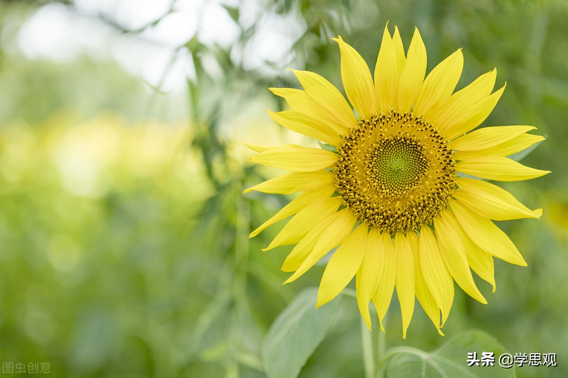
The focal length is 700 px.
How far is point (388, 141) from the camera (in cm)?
36.6
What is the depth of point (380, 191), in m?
0.363
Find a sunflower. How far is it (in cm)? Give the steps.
Pixel: (396, 181)
Edges: (340, 38), (442, 333)
Span in pixels = sqrt((442 - 340)^2 + (333 - 38)^2) = 312 px
Physical span: about 15.5 cm
Distance = focal length * physical span / span in pixels = 700 * 15.5 / 312 = 34.8 cm
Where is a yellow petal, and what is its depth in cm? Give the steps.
Pixel: (404, 279)
Edges: (400, 231), (405, 337)
Span in pixels = sqrt((405 - 400)^2 + (337 - 231)^2) = 106 px
Physical span: about 5.2 cm
Distance = focal length * physical span / span in pixels = 700 * 5.2 / 106 = 34.3 cm
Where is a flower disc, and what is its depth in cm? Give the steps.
Pixel: (395, 171)
Edges: (352, 128), (437, 215)
Span in pixels = sqrt((437 - 352)^2 + (215 - 128)^2) = 122 px
Physical span: about 6.2 cm
Distance = focal length * physical span / span in pixels = 700 * 6.2 / 122 = 35.6 cm
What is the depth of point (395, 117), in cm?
35.8
